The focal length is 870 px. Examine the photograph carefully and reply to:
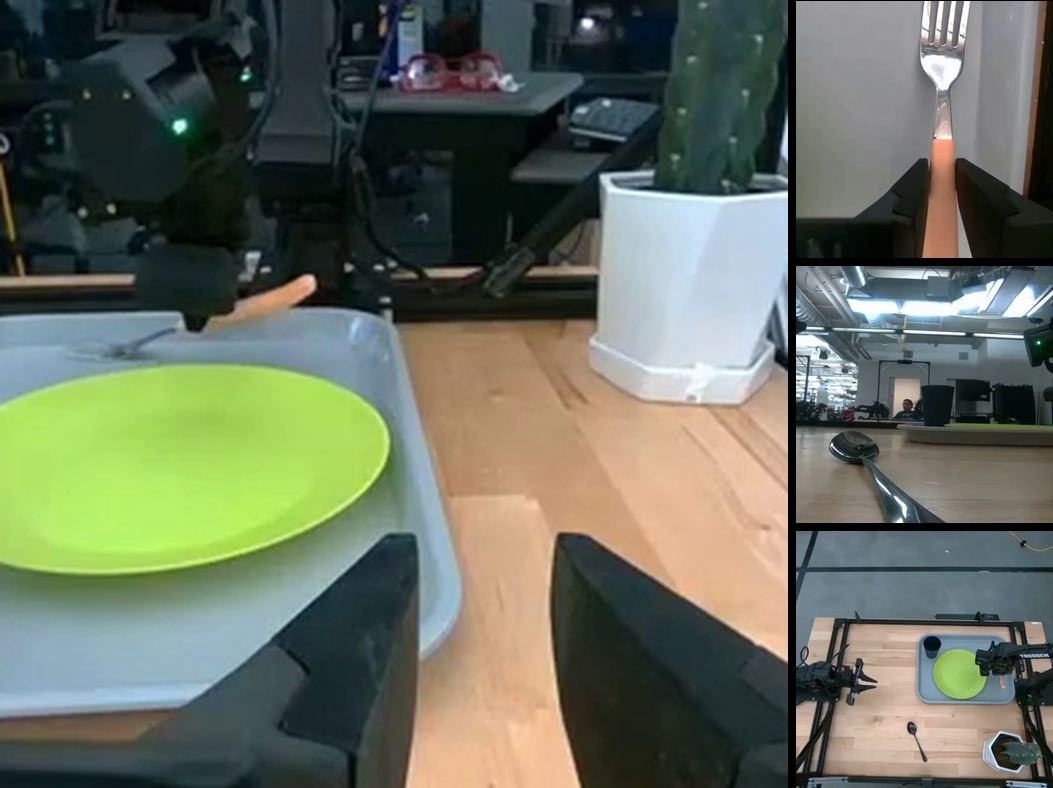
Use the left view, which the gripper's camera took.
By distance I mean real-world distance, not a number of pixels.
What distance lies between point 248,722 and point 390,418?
18.50 inches

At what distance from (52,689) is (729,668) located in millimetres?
318

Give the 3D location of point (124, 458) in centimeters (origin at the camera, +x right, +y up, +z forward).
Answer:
(-15.4, -3.7, 50.0)

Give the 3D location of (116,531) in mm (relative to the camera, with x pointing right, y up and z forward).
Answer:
(-136, -68, 427)

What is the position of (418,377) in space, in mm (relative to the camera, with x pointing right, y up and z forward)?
(17, 11, 625)

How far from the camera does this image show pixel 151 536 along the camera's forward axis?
42.1 centimetres

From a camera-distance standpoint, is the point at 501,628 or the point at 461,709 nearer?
the point at 461,709

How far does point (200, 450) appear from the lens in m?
0.510

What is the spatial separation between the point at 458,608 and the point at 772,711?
0.282 meters

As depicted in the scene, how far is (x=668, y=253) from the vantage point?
21.73 inches

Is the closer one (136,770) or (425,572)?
(136,770)

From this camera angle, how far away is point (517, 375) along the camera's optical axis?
2.068 ft

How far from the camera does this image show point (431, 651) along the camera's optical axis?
325mm

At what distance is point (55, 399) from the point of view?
538 millimetres

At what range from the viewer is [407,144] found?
3.640 feet

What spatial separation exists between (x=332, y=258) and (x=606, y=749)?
26.04 inches

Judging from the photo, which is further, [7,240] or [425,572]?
[7,240]

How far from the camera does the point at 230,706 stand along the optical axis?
6.4 cm

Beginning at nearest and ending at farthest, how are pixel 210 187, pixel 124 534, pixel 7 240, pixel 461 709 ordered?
pixel 461 709 < pixel 124 534 < pixel 210 187 < pixel 7 240

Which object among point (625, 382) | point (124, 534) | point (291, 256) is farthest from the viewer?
point (291, 256)

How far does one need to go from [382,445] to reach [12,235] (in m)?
2.268

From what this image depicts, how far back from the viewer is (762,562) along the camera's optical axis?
0.403 meters

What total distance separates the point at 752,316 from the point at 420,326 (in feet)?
0.873
